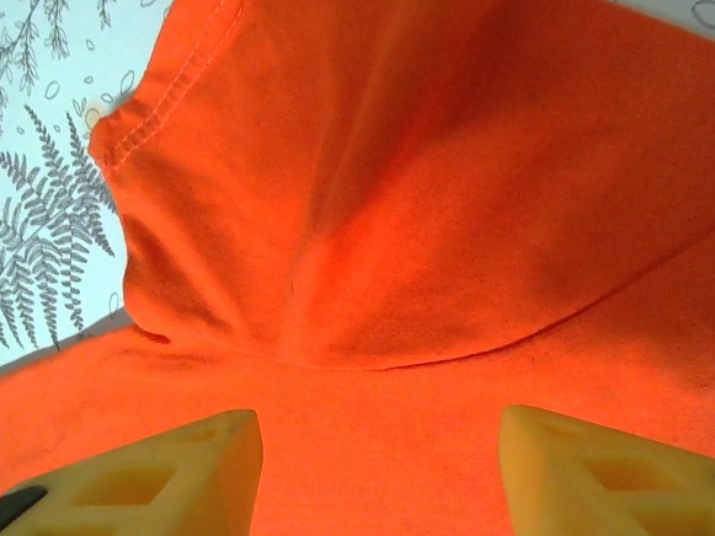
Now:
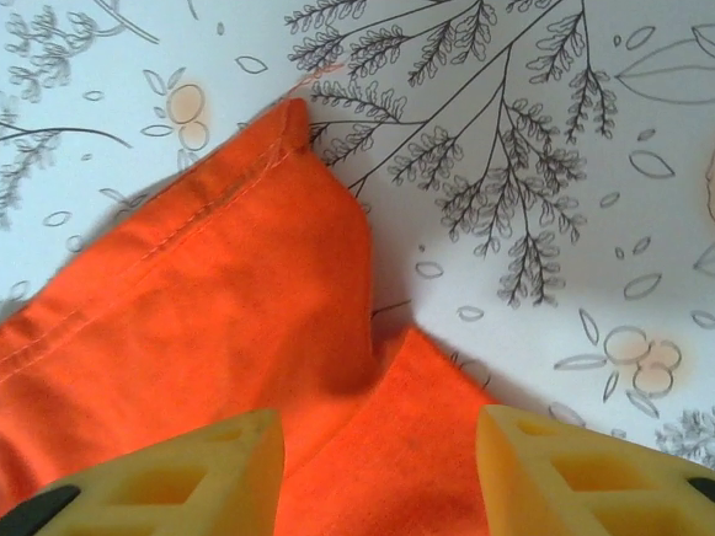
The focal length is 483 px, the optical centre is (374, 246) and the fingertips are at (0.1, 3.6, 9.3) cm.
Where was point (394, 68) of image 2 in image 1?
out of view
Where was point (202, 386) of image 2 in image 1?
[308, 111]
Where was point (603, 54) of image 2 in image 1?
out of view
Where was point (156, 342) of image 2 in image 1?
[258, 81]
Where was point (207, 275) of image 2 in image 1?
out of view
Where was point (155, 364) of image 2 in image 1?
[260, 105]
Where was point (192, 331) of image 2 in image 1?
[292, 57]
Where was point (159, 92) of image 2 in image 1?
out of view
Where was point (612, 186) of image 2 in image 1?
out of view
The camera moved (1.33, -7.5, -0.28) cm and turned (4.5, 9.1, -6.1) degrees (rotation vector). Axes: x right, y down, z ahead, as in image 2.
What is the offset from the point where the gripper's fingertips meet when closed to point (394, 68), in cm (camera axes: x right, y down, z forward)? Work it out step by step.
In image 1: out of view, so can't triangulate
Estimated depth ~ 12.4 cm
Right of the camera = (x - centre x) * depth / focal length = (394 - 374) * 12.4 / 483 = 0.5 cm
Down from the camera = (y - centre y) * depth / focal length = (68 - 246) * 12.4 / 483 = -4.6 cm
Offset = (right, down, depth) - fingertips = (0.5, -4.6, 12.4) - (0.1, 3.6, 9.3) = (0.4, -8.2, 3.1) cm
Between the fingers? no
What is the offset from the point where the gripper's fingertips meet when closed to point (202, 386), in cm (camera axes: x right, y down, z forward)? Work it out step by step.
In image 1: (308, 111)
Lens distortion: small
With the camera's turn undone = (308, 111) rotated by (-4.5, -9.1, 6.1) degrees = (243, 137)
Parallax in y = 137 - 386 = -249 px
Pixels from centre = 137 - 246 = -109 px
Depth = (focal length * move down - pixels from centre * move ahead) / parallax = (483 * (-7.5) - (-109) * (-0.28)) / (-249) = (-3622.5 - 30.52) / (-249) = -3653.02 / (-249) = 14.7 cm
Right of the camera = (x - centre x) * depth / focal length = (202 - 374) * 14.7 / 483 = -5.2 cm
Down from the camera = (y - centre y) * depth / focal length = (386 - 246) * 14.7 / 483 = 4.3 cm
Offset = (right, down, depth) - fingertips = (-5.2, 4.3, 14.7) - (0.1, 3.6, 9.3) = (-5.3, 0.7, 5.4) cm
Between the fingers? no
